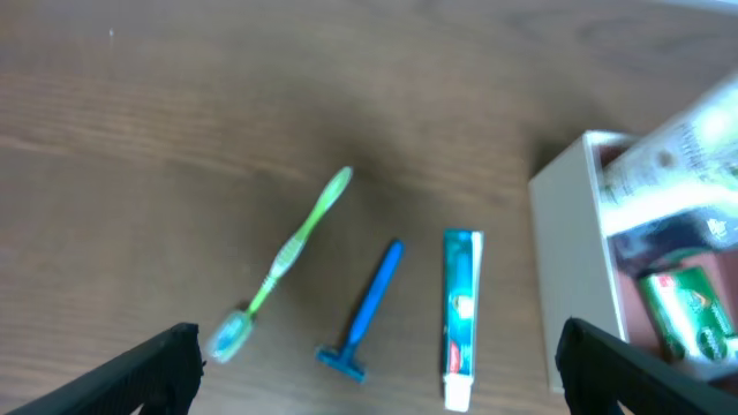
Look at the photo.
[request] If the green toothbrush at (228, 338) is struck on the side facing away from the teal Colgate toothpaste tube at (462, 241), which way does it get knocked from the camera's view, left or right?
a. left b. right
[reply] b.
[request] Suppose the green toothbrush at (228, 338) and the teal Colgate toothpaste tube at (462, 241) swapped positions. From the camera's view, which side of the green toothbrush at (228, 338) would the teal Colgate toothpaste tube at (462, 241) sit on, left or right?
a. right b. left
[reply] b.
